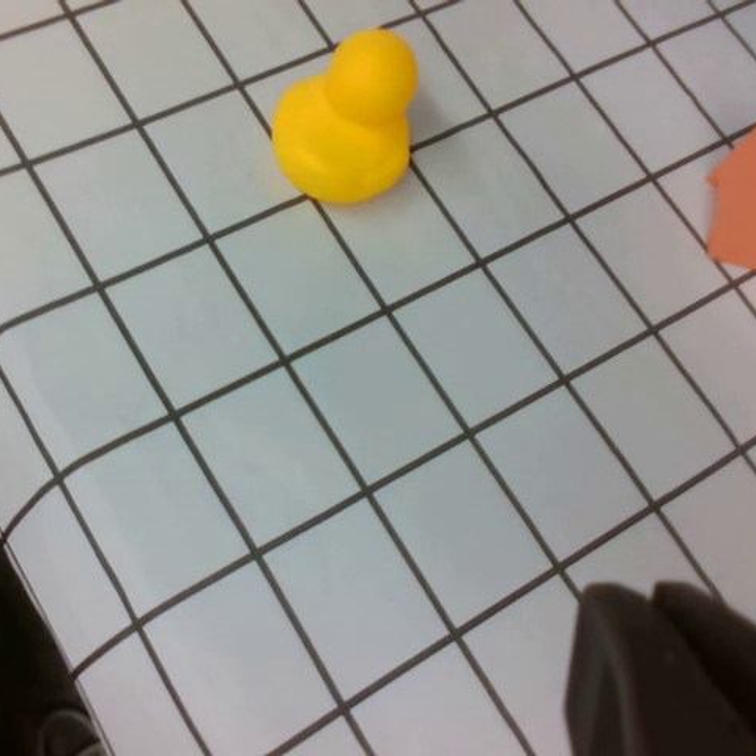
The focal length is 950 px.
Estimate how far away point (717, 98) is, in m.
0.359
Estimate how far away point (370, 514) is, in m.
0.278
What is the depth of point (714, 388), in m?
0.308
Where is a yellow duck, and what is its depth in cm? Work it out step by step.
Pixel: (345, 120)
Edges: (334, 204), (351, 36)
Size in the image = √((351 - 334)² + (204 - 36)²) = 169 px
Physical size ≈ 5.1 cm
Depth = focal length · physical size / size in the image = 950 · 5.1 / 169 = 28.7 cm
